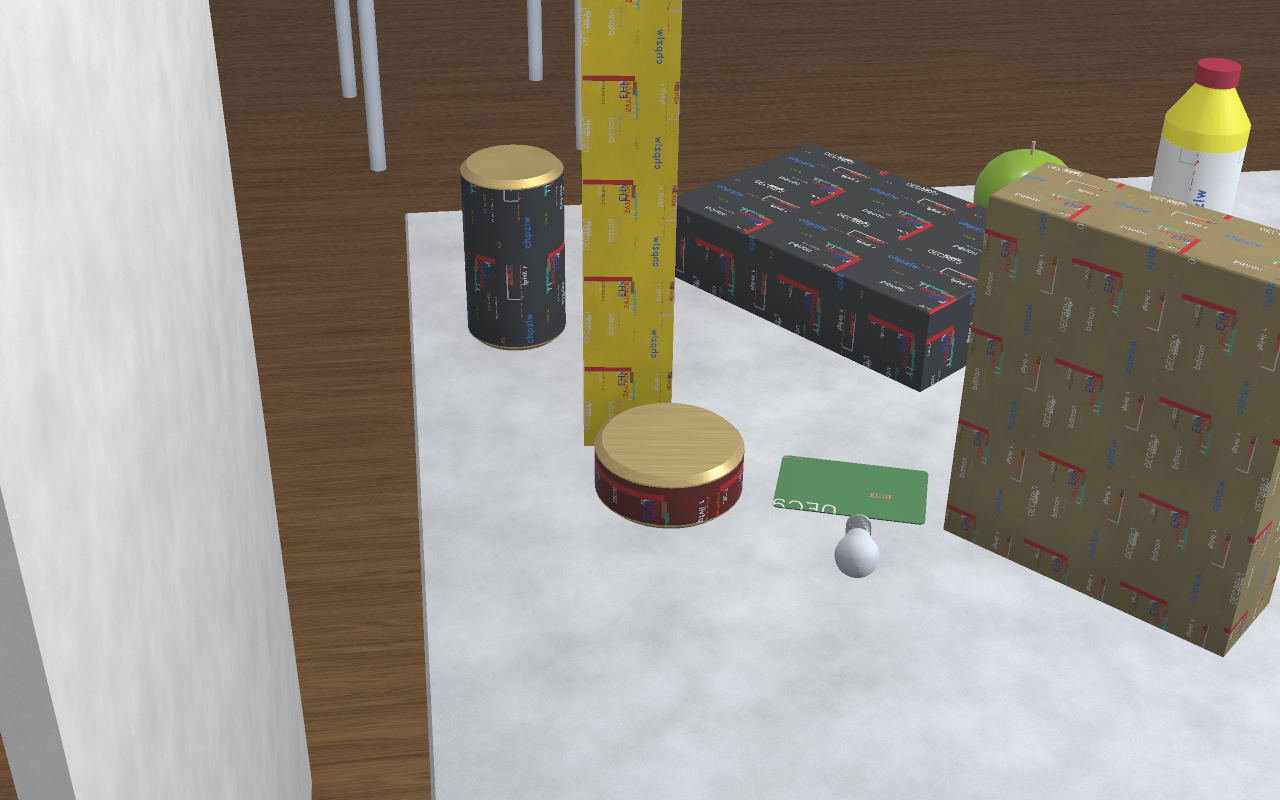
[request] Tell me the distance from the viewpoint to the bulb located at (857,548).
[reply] 0.827 m.
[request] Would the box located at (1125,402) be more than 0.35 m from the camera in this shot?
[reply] Yes.
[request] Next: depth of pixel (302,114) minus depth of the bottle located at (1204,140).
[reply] 1.912 m.
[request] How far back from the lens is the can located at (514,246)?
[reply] 1.001 m.
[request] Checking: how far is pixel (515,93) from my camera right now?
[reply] 3.158 m.
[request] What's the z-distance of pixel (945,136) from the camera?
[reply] 2.989 m.
